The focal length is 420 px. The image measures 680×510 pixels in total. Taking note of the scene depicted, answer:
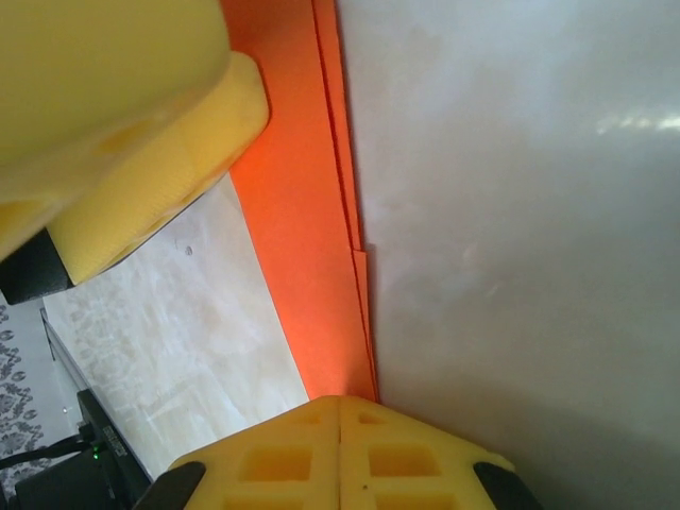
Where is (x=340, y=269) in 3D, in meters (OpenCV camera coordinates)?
(0.000, 0.002, 0.083)

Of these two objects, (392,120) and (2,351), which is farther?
(2,351)

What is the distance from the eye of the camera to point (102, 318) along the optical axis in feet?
0.874

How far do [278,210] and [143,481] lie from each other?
0.286 meters

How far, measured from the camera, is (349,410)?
8.1cm

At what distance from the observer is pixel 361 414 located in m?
0.080

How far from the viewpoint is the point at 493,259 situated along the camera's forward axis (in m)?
0.061

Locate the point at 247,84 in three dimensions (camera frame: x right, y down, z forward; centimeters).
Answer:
(-1.8, -3.3, 7.9)

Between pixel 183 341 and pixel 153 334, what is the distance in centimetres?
3.7

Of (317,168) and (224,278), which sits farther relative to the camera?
(224,278)

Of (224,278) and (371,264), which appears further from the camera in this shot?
(224,278)

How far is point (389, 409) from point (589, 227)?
5.0 centimetres

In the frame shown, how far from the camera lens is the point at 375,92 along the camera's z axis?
0.229 ft

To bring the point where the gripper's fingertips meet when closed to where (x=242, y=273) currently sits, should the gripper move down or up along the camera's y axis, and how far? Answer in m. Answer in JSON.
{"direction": "up", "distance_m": 0.031}

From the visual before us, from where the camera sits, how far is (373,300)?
0.267 ft

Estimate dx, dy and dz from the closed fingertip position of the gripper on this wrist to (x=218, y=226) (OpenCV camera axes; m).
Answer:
(-0.036, -0.045, 0.028)

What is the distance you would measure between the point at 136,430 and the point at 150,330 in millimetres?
117

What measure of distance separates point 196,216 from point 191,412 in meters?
0.094

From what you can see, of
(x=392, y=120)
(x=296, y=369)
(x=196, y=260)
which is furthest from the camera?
(x=196, y=260)

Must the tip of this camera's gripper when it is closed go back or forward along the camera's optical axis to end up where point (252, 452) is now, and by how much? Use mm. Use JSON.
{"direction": "back", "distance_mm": 25}

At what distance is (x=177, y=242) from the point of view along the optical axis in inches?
5.74

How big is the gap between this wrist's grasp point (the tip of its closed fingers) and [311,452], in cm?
2.7

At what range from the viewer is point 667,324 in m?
0.047

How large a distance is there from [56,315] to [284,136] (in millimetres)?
440

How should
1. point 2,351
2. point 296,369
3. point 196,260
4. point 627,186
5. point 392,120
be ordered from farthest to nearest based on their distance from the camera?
point 2,351 → point 196,260 → point 296,369 → point 392,120 → point 627,186

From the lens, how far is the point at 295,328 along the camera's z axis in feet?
0.329

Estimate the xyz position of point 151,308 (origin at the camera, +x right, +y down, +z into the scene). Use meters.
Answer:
(-0.084, 0.022, 0.186)
